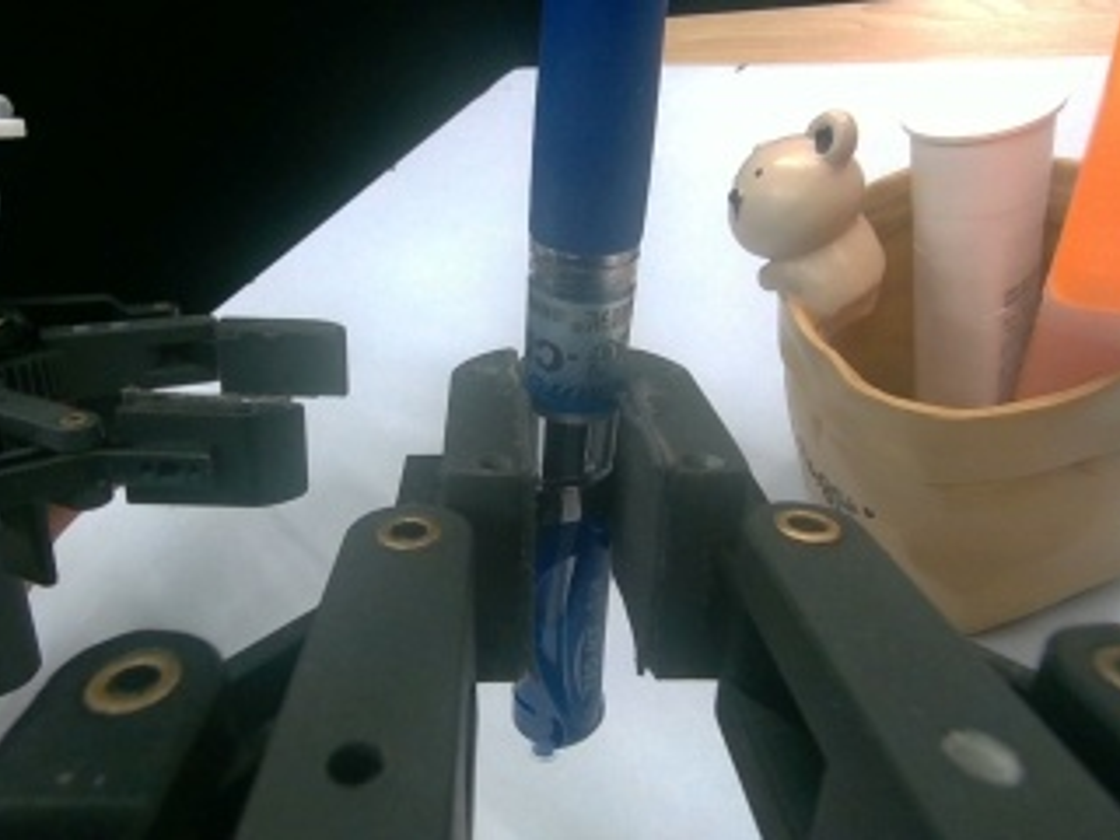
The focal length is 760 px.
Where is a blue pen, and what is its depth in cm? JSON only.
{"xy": [600, 236], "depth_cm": 7.3}
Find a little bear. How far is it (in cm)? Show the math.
Pixel: (796, 218)
Edges: (785, 138), (825, 326)
Size in pixels = √((825 - 785)² + (326 - 138)²) = 192 px
Physical size ≈ 3.8 cm
Depth = focal length · physical size / size in pixels = 760 · 3.8 / 192 = 15.0 cm
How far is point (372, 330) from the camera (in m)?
0.378
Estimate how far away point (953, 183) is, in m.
0.143
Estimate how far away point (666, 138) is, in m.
0.389
